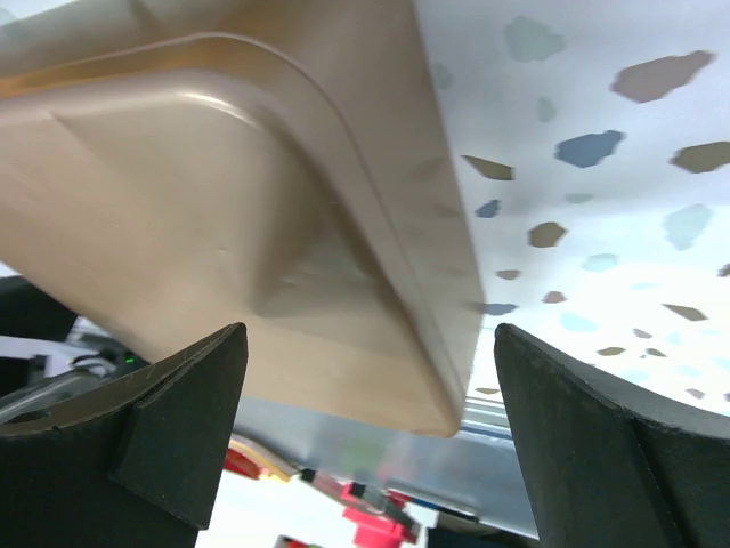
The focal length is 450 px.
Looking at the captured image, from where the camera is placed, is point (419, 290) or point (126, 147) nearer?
point (126, 147)

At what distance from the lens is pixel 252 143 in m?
0.083

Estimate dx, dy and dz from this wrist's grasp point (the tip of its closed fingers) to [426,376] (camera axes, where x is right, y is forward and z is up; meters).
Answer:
(0.019, -0.001, -0.014)

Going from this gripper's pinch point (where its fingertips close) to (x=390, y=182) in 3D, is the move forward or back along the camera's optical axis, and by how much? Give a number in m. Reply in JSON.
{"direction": "back", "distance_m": 0.038}

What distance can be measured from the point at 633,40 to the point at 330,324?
10.9 centimetres

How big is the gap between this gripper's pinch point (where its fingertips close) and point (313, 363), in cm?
3.2

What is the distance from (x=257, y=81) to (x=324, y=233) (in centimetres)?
3.4

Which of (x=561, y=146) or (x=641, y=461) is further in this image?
(x=561, y=146)

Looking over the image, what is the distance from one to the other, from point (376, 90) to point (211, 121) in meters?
0.040

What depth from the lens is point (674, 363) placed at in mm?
213

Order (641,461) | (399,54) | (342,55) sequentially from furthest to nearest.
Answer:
(399,54)
(342,55)
(641,461)

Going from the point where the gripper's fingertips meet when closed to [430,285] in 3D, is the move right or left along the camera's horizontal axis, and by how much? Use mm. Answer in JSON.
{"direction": "right", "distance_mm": 19}

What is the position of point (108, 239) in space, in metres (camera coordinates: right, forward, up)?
(-0.081, 0.135, 0.013)

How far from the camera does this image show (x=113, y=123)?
9.0 centimetres

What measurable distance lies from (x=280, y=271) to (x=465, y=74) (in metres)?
0.076

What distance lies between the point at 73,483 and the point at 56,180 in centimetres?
8.7

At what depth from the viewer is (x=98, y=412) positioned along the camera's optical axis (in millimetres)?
75

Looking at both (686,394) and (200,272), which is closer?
(200,272)

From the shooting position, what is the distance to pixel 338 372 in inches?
6.68

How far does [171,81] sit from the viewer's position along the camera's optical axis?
0.080 m

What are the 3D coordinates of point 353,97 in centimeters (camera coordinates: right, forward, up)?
(-0.4, 9.4, 3.9)

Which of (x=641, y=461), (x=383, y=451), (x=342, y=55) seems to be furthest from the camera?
(x=383, y=451)

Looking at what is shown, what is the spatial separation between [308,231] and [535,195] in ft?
0.300

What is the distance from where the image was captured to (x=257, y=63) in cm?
8.0

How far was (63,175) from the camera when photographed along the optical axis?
113 mm

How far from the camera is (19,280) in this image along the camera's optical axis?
0.252m

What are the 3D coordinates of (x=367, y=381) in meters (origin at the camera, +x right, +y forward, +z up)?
(-0.002, 0.169, -0.038)
